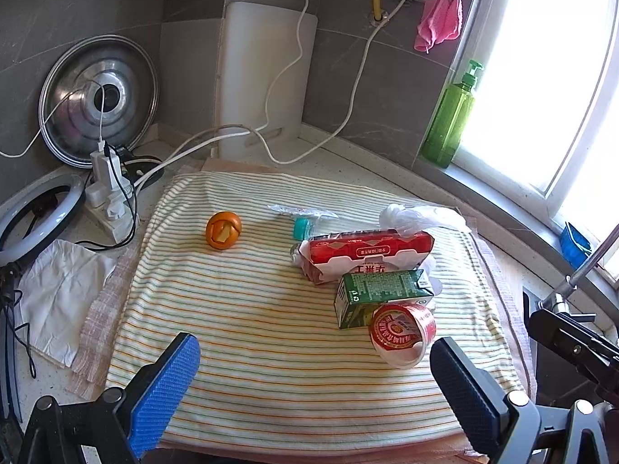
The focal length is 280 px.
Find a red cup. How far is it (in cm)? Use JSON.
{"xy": [402, 333], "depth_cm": 29.7}
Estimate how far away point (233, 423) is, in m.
0.24
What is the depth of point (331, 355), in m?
0.31
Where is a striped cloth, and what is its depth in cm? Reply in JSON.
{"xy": [266, 335], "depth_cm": 31.2}
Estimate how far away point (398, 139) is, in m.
0.61
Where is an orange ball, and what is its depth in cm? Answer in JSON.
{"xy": [223, 231], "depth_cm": 37.5}
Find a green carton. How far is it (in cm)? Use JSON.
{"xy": [379, 292], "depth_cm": 30.1}
